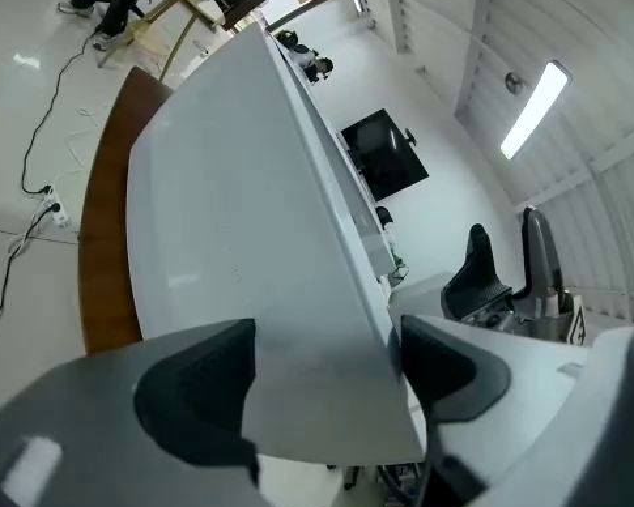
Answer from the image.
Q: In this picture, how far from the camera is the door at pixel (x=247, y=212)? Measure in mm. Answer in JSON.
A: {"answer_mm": 110}
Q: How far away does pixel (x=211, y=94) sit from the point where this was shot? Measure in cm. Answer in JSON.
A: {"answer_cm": 11.4}
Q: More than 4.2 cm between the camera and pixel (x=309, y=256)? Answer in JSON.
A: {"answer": true}
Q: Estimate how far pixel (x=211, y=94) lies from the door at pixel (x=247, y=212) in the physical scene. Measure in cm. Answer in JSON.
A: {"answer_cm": 10.8}
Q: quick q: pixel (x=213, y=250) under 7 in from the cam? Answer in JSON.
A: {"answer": true}
